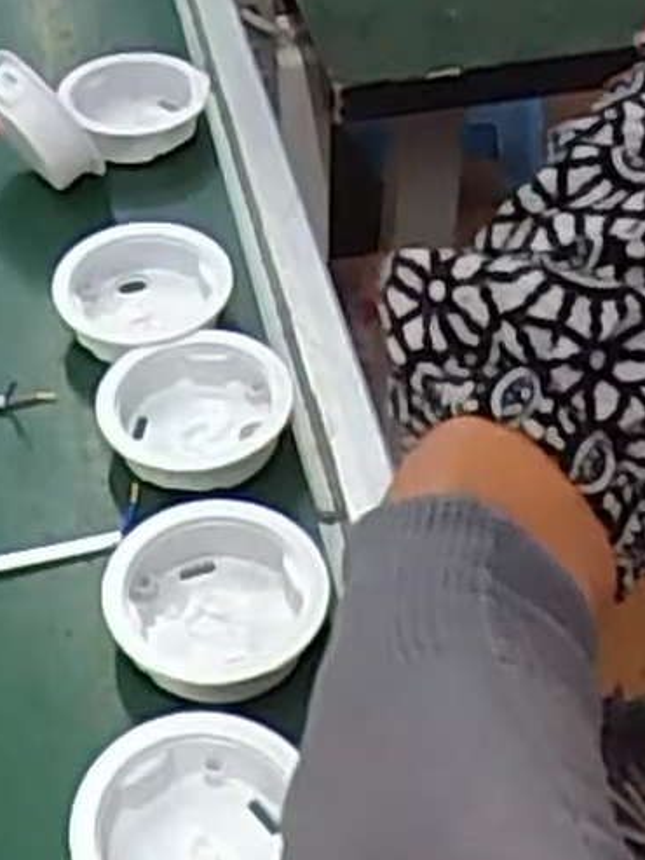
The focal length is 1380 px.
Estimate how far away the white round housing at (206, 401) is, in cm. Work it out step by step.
Endpoints: (94, 410), (293, 410)
True span ≈ 7.5 cm
Span in the image = 293 − 94 = 199 px
Depth = focal length × true span / span in the image = 1380 × 7.5 / 199 = 52.0 cm
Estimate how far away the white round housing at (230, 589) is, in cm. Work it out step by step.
Endpoints: (100, 600), (331, 600)
True span ≈ 7.6 cm
Span in the image = 331 − 100 = 231 px
Depth = focal length × true span / span in the image = 1380 × 7.6 / 231 = 45.4 cm
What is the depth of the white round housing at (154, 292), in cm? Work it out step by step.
Endpoints: (58, 313), (227, 254)
True span ≈ 7.5 cm
Span in the image = √((227 − 58)² + (313 − 254)²) = 179 px
Depth = focal length × true span / span in the image = 1380 × 7.5 / 179 = 57.8 cm
